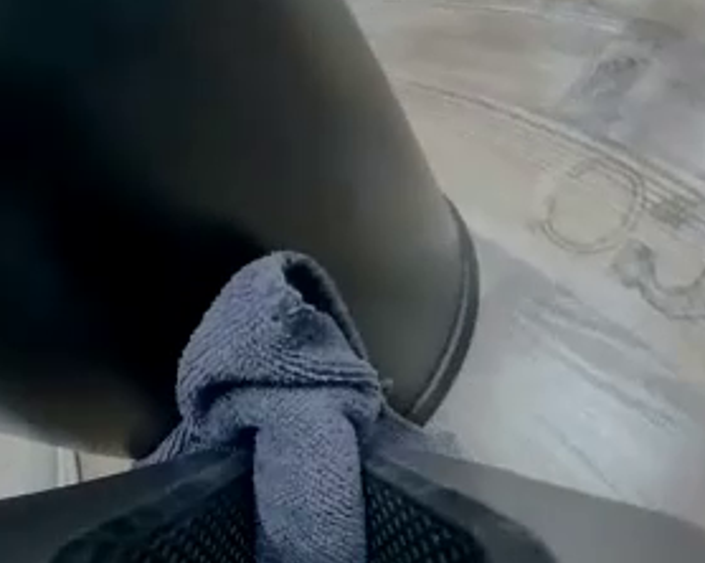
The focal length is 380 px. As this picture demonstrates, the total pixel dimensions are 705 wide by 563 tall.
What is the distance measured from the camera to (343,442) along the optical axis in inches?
3.35

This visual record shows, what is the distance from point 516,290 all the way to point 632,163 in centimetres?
10.0

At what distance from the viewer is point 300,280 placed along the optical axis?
0.330 ft

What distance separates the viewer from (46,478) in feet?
0.827

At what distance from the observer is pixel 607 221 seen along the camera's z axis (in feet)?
0.597

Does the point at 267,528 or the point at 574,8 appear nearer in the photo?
the point at 267,528

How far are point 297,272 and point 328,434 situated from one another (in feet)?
0.135

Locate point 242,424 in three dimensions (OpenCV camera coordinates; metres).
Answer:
(-0.026, 0.036, 0.089)

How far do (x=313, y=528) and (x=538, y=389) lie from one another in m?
0.128

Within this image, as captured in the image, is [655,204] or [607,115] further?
[607,115]

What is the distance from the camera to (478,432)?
170mm

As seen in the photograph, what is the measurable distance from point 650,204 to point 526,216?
0.066 m

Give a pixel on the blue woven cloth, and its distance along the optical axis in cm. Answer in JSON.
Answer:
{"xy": [282, 371], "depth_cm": 9.4}

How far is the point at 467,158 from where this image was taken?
0.793 feet

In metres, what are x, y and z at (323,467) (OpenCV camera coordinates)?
(-0.006, 0.041, 0.081)

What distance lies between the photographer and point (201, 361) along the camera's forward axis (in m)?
0.092

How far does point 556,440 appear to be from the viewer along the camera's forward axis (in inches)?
6.03

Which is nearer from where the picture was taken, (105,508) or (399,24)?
(105,508)
